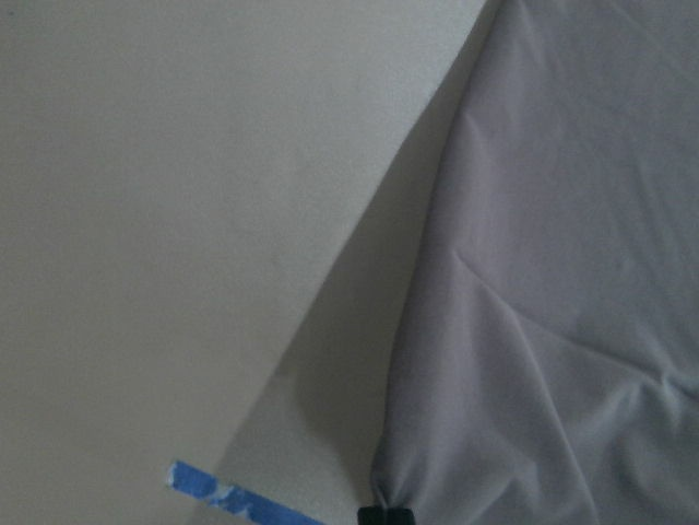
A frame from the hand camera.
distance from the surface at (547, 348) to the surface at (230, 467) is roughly 6in
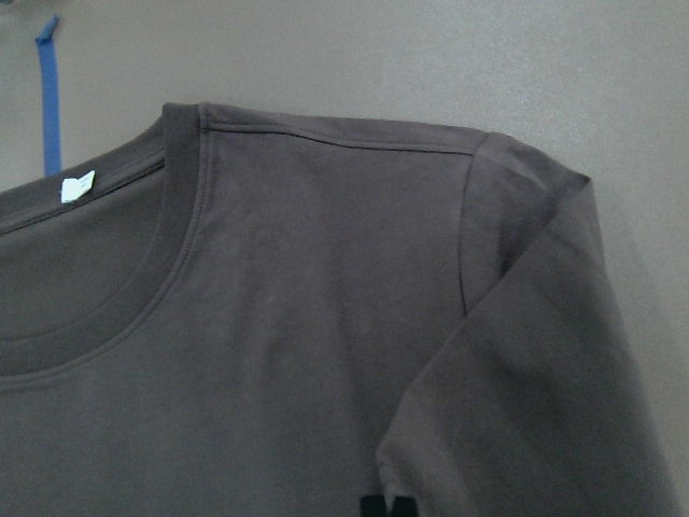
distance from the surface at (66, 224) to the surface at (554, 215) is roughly 9in
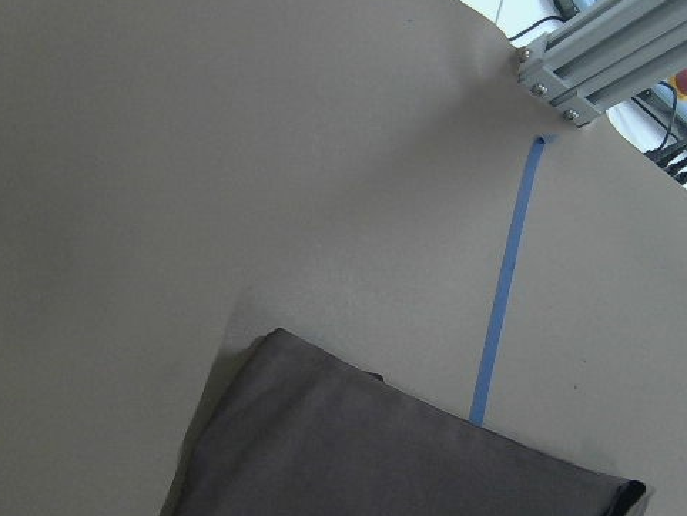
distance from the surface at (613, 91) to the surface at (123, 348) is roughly 14in
